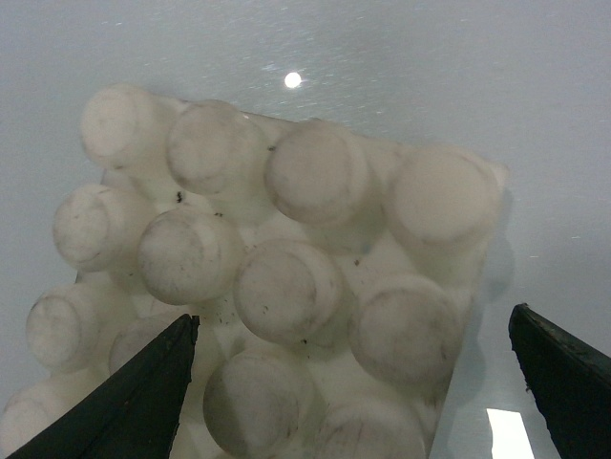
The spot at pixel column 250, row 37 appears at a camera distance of 13.8 cm.
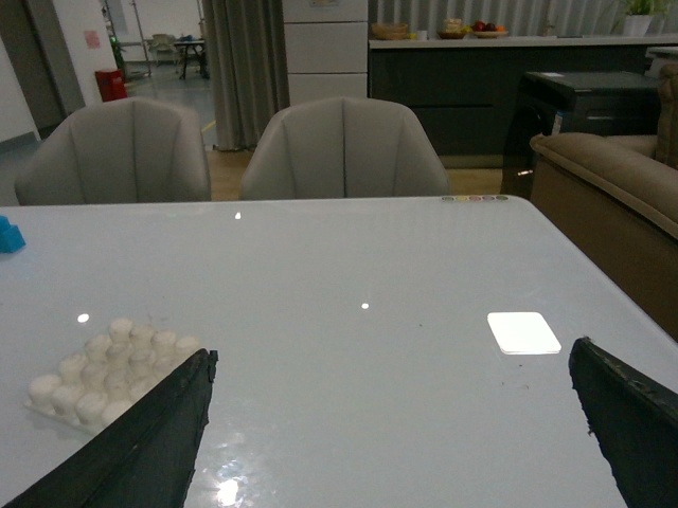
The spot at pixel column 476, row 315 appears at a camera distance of 54.3 cm.
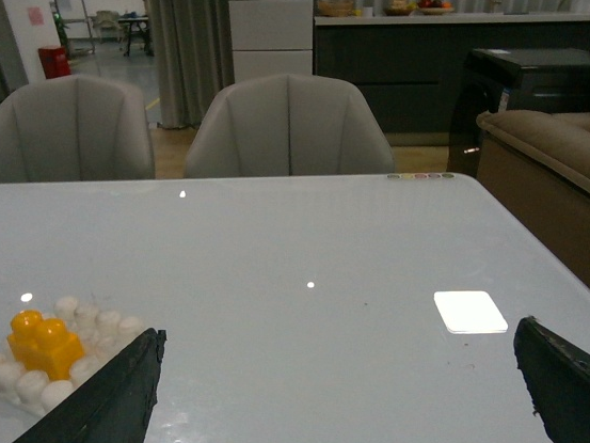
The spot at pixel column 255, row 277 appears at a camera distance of 58.1 cm.
